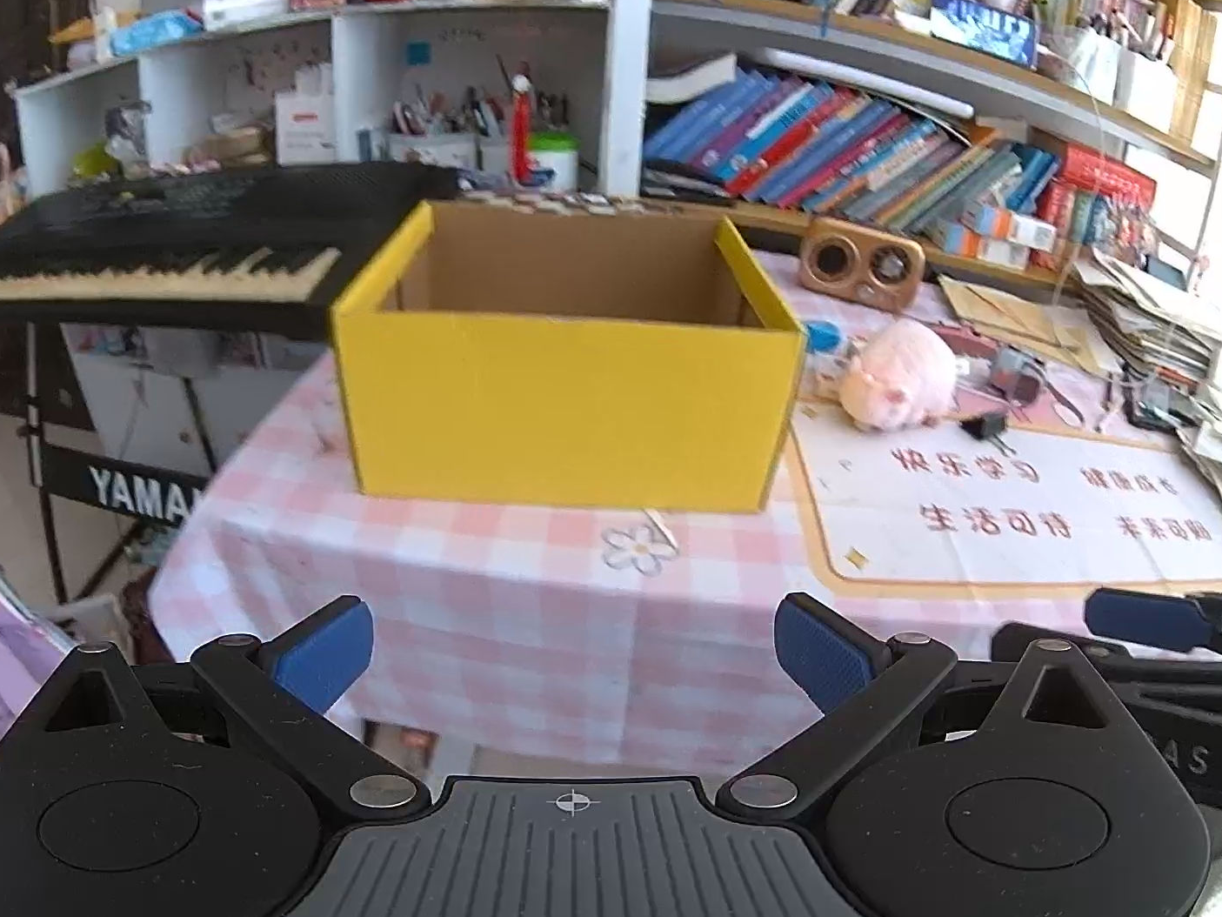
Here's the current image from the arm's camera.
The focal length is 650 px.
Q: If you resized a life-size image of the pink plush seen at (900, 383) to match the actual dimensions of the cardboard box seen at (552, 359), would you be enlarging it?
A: yes
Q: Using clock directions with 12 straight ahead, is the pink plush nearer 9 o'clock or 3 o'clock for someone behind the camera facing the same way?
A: 3 o'clock
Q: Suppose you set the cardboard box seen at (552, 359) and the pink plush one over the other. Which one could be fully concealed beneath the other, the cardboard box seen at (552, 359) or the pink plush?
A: the pink plush
